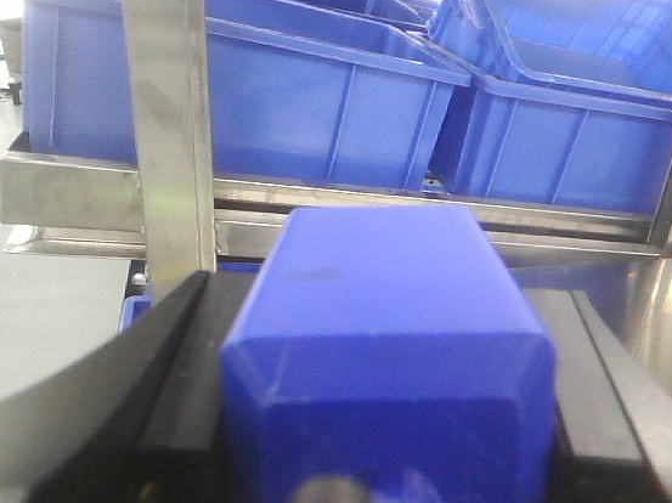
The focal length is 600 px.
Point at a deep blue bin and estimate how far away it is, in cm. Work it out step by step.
Position in the image: (387, 354)
Edge pixels: (222, 359), (553, 359)
Size in pixels = 553 - 222 = 331 px
Real size: about 4.0 cm
Distance = focal length * real size / size in pixels = 600 * 4.0 / 331 = 7.3 cm
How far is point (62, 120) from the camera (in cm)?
59.3
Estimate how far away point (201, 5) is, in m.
0.49
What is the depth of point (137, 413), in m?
0.07
